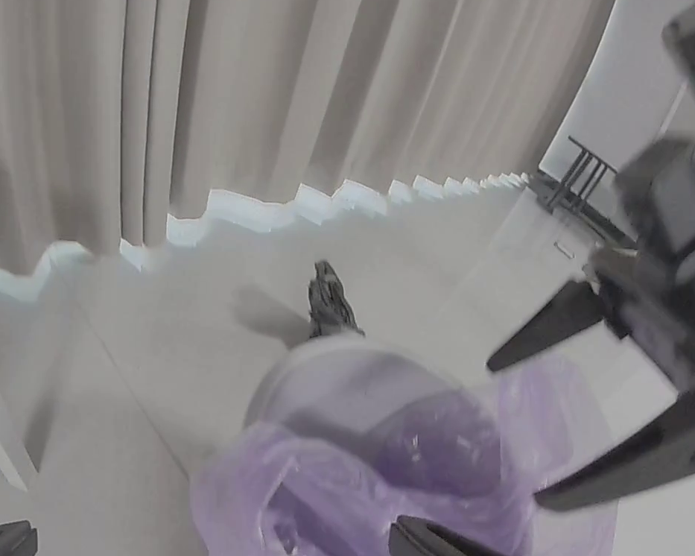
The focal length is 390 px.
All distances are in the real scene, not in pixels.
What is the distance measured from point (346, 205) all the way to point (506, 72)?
0.901 meters

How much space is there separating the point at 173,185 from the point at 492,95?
129.1 cm

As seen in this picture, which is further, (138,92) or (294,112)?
(294,112)

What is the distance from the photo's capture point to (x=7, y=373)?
35.7 centimetres

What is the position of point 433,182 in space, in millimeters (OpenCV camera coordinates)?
(368, -392, 1683)

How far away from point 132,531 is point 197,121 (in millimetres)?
624

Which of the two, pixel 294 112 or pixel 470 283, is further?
pixel 470 283

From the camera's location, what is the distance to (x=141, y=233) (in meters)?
0.594

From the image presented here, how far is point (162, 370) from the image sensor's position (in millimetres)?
479

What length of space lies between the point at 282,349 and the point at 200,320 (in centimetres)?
14.2

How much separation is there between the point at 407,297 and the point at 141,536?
0.712 meters

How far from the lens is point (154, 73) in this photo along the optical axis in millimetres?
459

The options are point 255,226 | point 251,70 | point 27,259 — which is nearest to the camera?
point 27,259

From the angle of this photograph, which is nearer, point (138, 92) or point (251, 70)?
point (138, 92)

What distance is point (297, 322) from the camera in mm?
675

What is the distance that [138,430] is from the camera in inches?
15.52

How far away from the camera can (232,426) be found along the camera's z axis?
0.468 meters

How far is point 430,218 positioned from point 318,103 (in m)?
0.671

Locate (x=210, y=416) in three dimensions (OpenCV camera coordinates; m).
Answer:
(-0.171, 0.180, 0.459)

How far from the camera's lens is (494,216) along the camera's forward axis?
1.713 metres

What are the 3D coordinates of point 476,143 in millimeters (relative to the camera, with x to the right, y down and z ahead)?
(543, -543, 1627)

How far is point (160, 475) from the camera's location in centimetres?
36.7

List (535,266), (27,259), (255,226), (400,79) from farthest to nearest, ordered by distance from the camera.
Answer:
(535,266) > (400,79) > (255,226) > (27,259)
